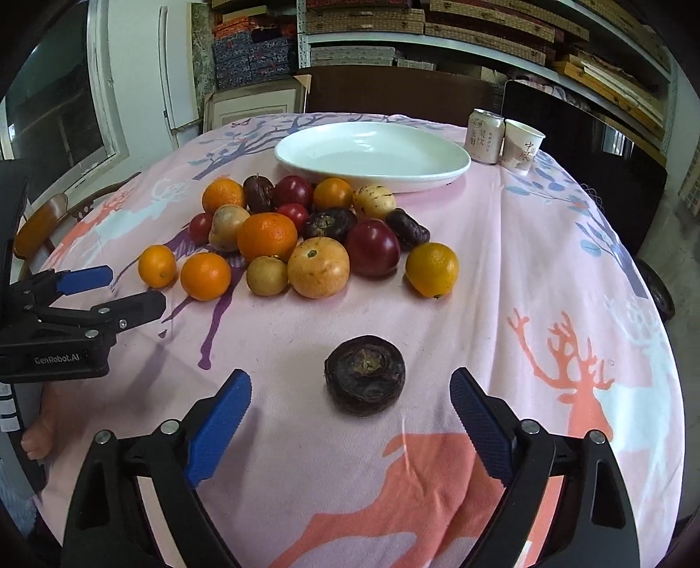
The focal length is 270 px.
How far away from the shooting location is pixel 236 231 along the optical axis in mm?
194

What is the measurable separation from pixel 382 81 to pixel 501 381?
4.075 ft

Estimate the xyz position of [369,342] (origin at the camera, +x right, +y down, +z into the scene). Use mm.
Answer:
(9, 23, 138)

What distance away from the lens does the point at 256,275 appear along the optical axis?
0.562 feet

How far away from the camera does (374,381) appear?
0.403 feet

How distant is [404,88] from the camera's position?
0.879 m

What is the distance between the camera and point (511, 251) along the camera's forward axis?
21.5cm

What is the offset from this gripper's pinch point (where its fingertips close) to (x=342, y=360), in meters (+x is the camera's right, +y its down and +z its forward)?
(-0.006, -0.006, 0.000)

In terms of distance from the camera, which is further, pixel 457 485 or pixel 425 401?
pixel 425 401

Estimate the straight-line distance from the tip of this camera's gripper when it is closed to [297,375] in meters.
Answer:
0.037

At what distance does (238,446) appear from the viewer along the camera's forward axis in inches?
4.55

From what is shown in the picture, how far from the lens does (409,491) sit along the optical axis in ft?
0.331

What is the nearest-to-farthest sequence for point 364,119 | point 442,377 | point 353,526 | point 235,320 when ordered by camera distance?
point 353,526, point 442,377, point 235,320, point 364,119

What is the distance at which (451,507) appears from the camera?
3.64 inches

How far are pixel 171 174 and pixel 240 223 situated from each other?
0.307 m

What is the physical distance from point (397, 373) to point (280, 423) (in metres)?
0.066

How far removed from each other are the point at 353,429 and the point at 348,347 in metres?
0.043

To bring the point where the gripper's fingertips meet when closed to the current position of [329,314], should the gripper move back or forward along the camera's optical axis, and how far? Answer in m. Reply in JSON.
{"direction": "forward", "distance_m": 0.046}

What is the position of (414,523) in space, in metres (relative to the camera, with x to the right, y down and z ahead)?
(0.029, 0.105, 0.089)

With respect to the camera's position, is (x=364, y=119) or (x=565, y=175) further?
(x=364, y=119)

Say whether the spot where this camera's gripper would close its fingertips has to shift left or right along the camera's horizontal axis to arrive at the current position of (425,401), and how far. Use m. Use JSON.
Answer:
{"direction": "right", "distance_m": 0.038}

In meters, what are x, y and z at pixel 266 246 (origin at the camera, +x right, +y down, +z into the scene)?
(-0.059, -0.036, 0.179)

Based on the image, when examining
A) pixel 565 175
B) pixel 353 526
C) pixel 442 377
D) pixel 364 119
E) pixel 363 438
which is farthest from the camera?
pixel 364 119

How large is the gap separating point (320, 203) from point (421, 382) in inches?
6.79

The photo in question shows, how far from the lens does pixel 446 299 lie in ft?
0.592

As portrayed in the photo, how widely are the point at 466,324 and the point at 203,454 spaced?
0.161 m

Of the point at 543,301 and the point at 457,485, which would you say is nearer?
the point at 457,485
